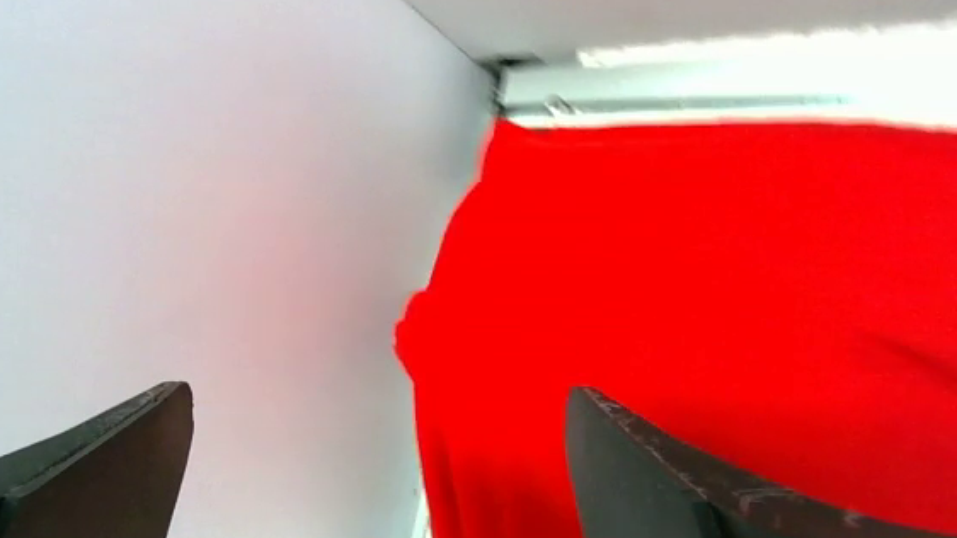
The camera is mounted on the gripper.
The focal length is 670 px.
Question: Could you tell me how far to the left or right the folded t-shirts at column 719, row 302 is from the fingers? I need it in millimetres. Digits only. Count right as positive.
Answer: 133

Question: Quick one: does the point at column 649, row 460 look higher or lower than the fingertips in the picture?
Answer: lower

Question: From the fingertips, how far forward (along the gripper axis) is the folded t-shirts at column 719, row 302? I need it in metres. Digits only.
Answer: 0.095

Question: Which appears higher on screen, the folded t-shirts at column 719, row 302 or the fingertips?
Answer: the folded t-shirts at column 719, row 302

